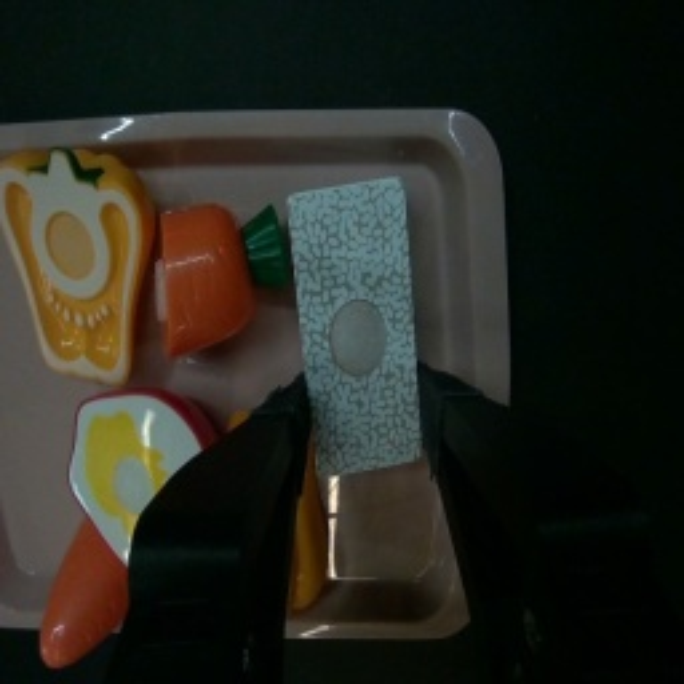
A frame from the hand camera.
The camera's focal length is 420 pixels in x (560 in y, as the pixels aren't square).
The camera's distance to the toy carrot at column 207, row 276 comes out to 12 centimetres.
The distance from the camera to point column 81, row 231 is 13 centimetres.
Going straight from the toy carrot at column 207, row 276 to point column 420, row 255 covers 7 centimetres.
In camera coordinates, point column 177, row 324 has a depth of 13 centimetres.
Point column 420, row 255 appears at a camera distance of 15 centimetres.
